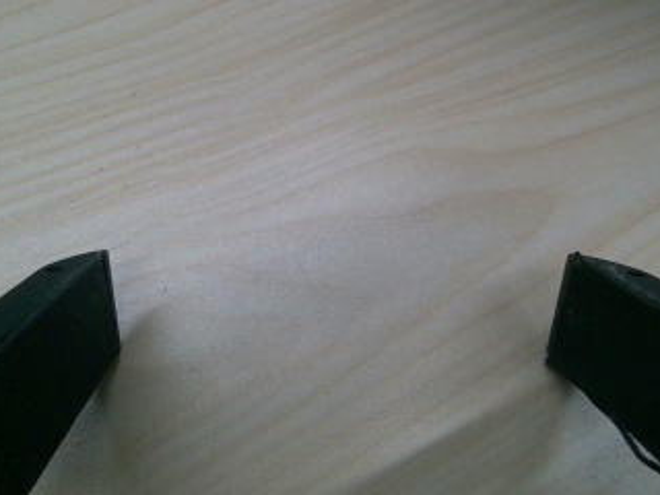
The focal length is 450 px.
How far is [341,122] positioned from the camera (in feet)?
0.412

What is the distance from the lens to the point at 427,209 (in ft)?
0.376

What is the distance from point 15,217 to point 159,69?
0.196ft

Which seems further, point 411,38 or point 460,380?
point 411,38

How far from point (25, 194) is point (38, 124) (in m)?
0.024

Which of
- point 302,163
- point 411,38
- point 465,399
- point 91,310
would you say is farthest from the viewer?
point 411,38

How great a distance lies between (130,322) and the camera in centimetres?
9.7

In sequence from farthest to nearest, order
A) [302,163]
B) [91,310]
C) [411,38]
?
[411,38]
[302,163]
[91,310]

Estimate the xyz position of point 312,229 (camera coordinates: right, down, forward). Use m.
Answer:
(-0.005, -0.004, 0.110)

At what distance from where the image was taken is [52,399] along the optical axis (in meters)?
0.062

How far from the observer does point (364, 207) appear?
0.373 feet

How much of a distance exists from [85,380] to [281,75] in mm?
99

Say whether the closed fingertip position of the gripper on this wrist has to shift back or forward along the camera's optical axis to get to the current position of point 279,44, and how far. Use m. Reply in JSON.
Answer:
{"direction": "forward", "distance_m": 0.025}

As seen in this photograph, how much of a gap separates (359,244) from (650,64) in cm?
10.9

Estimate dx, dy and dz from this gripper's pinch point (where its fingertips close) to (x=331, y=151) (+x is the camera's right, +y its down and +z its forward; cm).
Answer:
(-0.1, -3.2, 0.8)

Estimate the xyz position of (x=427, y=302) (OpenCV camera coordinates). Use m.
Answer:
(0.022, 0.012, 0.104)

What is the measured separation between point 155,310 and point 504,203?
0.292 ft

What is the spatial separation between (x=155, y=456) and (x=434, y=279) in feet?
0.232

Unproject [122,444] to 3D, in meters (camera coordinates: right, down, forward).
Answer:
(-0.042, 0.040, 0.086)

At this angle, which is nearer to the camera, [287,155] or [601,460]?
[601,460]

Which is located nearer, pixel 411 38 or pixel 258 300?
pixel 258 300

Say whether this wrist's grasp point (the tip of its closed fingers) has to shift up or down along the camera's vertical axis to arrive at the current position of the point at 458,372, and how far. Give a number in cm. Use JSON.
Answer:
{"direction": "down", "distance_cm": 2.0}

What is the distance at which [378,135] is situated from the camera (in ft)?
0.408

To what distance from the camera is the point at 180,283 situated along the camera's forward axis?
10.2 centimetres

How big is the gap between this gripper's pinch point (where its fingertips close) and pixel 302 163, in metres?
0.030

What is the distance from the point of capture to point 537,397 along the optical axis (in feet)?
0.315

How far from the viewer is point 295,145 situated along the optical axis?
4.78 inches
